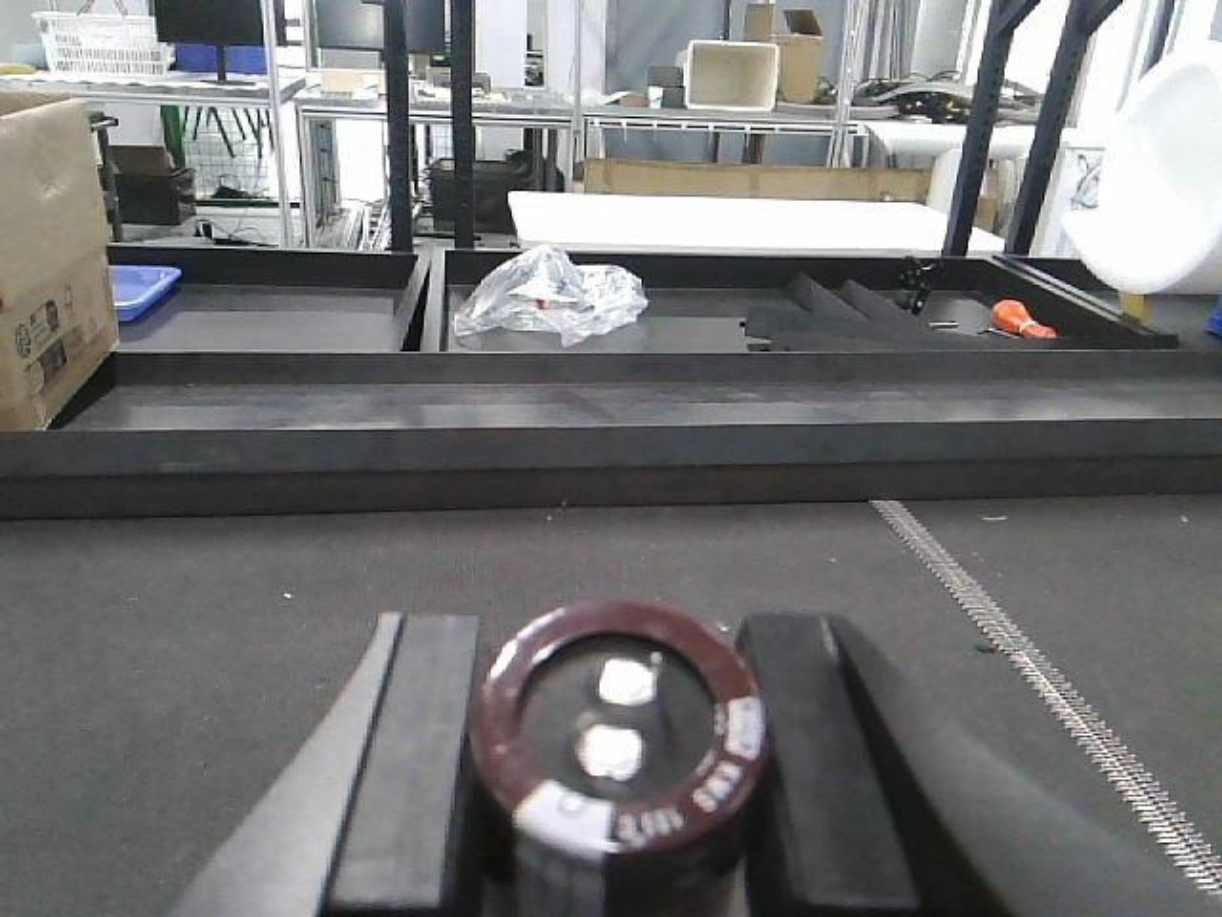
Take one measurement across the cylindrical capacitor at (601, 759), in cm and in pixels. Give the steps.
Real size ≈ 2.8 cm
Edge pixels: (474, 759), (764, 759)
Size in pixels = 764 − 474 = 290 px
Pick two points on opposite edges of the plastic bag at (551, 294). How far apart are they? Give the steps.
Real size ≈ 28.3 cm
Edge pixels: (478, 287), (647, 305)
Size in pixels = √((647 − 478)² + (305 − 287)²) = 170 px
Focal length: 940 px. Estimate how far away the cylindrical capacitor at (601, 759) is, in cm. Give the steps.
Distance = focal length × real size / size in pixels = 940 × 2.8 / 290 = 9.1 cm
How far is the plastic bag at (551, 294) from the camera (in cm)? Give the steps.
Distance = focal length × real size / size in pixels = 940 × 28.3 / 170 = 156.5 cm
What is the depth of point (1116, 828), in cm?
51.2
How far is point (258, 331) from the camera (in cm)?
140.4
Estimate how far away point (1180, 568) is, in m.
0.757
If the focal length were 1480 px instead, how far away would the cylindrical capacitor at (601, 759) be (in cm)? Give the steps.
Distance = focal length × real size / size in pixels = 1480 × 2.8 / 290 = 14.3 cm
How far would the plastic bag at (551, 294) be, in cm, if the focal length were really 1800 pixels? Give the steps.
Distance = focal length × real size / size in pixels = 1800 × 28.3 / 170 = 299.6 cm
